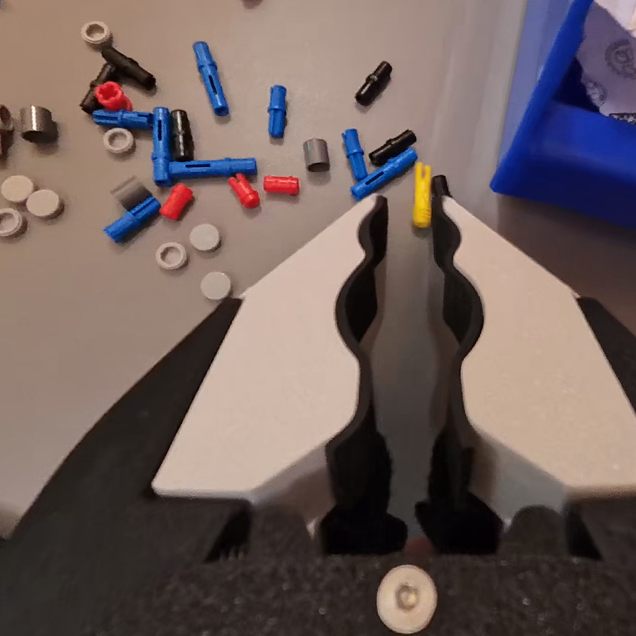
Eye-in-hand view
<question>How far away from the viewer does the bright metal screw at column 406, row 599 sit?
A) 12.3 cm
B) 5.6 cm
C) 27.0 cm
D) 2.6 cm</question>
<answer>B</answer>
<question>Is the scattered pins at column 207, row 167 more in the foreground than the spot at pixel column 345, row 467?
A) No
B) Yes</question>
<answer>A</answer>
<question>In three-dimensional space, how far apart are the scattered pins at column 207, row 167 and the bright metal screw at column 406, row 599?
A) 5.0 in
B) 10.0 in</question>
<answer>A</answer>
